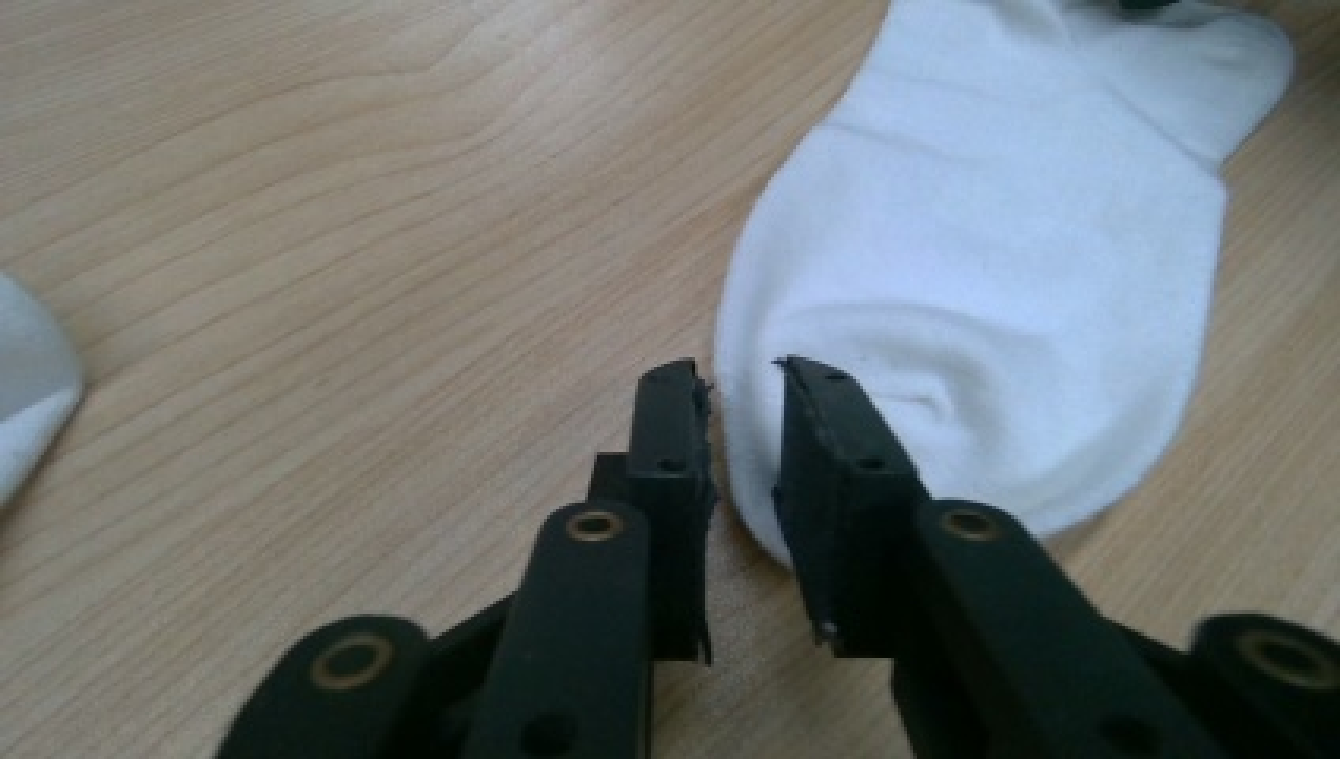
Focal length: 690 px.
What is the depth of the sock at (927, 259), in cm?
12.8
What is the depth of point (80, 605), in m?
0.10
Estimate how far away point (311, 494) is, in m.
0.11
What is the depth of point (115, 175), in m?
0.14
